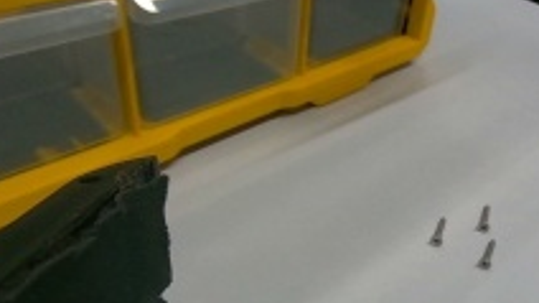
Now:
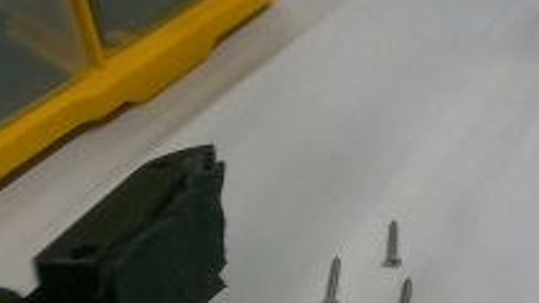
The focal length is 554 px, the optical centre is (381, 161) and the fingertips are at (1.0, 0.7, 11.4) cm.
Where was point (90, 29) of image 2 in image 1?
[304, 48]
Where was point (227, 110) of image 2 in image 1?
[375, 121]
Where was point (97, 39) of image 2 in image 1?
[306, 56]
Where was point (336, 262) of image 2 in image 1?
[443, 220]
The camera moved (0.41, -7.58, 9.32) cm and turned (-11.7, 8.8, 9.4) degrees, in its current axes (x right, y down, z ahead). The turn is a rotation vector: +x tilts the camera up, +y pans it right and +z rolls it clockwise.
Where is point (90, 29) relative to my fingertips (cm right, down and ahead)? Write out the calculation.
Match in image 1: (304, 48)
Lens distortion: small
With the camera's turn undone = (304, 48) rotated by (11.7, -8.8, -9.4) degrees = (177, -60)
Disparity in y = -60 - 29 = -89 px
Pixels from centre = -60 - 161 = -221 px
Depth = (focal length * move down - pixels from centre * move ahead) / disparity = (554 * (-7.58) - (-221) * 9.32) / (-89) = (-4199.32 - (-2059.72)) / (-89) = -2139.6 / (-89) = 24.0 cm
Right of the camera = (x - centre x) * depth / focal length = (90 - 381) * 24.0 / 554 = -12.6 cm
Down from the camera = (y - centre y) * depth / focal length = (29 - 161) * 24.0 / 554 = -5.7 cm
From the fingertips = (right, down, depth) - fingertips = (-12.6, -5.7, 24.0) - (1.0, 0.7, 11.4) = (-13.6, -6.4, 12.6) cm
Is that point where the fingertips would close? no
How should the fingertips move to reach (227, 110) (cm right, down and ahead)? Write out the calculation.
Match in image 1: (375, 121)
Lens distortion: small
With the camera's turn undone = (375, 121) rotated by (11.7, -8.8, -9.4) degrees = (271, 12)
Disparity in y = 12 - 110 = -98 px
Pixels from centre = 12 - 161 = -149 px
Depth = (focal length * move down - pixels from centre * move ahead) / disparity = (554 * (-7.58) - (-149) * 9.32) / (-98) = (-4199.32 - (-1388.68)) / (-98) = -2810.64 / (-98) = 28.7 cm
Right of the camera = (x - centre x) * depth / focal length = (227 - 381) * 28.7 / 554 = -8.0 cm
Down from the camera = (y - centre y) * depth / focal length = (110 - 161) * 28.7 / 554 = -2.6 cm
From the fingertips = (right, down, depth) - fingertips = (-8.0, -2.6, 28.7) - (1.0, 0.7, 11.4) = (-9.0, -3.3, 17.3) cm
Is that point where the fingertips would close? no
